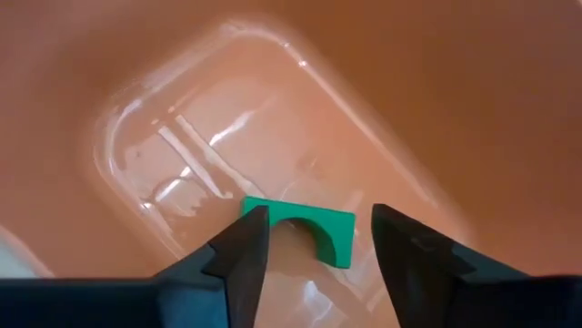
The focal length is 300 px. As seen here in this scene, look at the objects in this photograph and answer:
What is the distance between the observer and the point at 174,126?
17.1cm

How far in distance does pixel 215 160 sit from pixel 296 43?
93 millimetres

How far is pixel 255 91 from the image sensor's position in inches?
7.36

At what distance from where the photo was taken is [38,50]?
0.359 ft

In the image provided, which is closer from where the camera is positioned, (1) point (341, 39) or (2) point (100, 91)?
(2) point (100, 91)

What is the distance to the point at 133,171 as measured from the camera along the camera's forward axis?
0.528 ft

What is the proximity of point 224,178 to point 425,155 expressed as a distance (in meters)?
0.13

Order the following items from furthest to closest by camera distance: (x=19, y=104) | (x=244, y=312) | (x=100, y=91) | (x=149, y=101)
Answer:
(x=149, y=101)
(x=100, y=91)
(x=19, y=104)
(x=244, y=312)

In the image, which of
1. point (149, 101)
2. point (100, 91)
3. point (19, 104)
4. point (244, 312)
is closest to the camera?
point (244, 312)

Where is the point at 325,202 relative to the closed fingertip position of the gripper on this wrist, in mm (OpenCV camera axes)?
(10, 5, 77)

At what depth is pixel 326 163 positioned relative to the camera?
190mm

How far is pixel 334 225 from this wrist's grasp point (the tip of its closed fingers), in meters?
0.04

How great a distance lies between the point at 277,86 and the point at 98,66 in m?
0.10

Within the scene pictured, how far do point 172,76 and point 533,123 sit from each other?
0.19 metres

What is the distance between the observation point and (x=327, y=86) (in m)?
0.20

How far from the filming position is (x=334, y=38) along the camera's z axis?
176mm

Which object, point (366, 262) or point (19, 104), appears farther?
point (366, 262)

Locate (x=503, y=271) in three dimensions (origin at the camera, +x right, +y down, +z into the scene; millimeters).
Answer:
(44, 22, 61)

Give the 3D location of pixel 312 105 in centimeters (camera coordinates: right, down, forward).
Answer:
(1.3, -4.0, 19.5)

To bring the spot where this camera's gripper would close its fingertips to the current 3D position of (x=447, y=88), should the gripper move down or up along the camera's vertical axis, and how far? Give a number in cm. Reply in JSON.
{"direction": "up", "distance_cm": 5.7}

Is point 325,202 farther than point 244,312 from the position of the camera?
Yes

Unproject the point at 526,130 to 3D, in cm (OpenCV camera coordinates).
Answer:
(10.9, -1.6, 13.5)

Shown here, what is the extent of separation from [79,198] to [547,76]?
0.676 feet

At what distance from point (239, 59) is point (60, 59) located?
9.5cm

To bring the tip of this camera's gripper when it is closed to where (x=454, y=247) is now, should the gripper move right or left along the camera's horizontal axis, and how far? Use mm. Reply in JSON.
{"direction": "right", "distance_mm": 29}

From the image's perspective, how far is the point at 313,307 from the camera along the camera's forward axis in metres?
0.17

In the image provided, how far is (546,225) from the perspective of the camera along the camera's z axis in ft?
0.52
